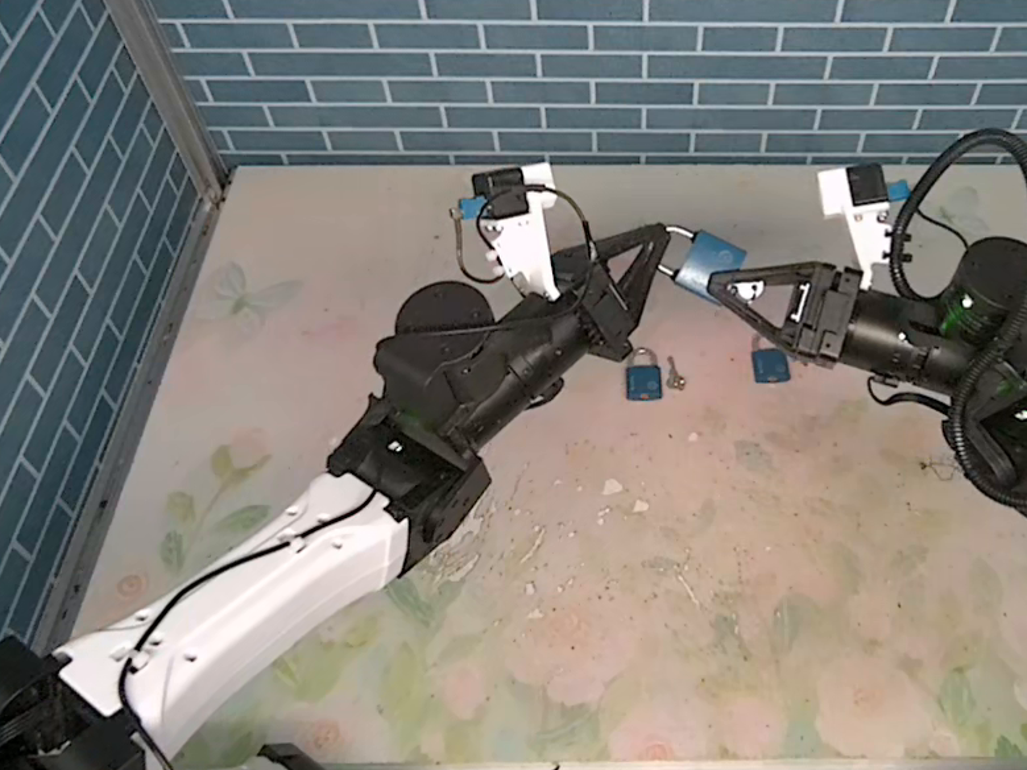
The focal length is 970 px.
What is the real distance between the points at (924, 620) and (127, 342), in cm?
88.6
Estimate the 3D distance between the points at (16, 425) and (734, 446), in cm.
67.2
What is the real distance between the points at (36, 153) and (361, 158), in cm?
37.7
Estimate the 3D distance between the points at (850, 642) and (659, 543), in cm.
19.3
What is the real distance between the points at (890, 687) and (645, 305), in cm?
43.2
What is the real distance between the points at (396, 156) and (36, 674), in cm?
88.6
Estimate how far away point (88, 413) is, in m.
1.010
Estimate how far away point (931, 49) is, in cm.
112.4
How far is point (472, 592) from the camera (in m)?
0.893
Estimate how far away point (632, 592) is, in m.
0.896
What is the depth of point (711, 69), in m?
1.145
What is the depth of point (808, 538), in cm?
93.1
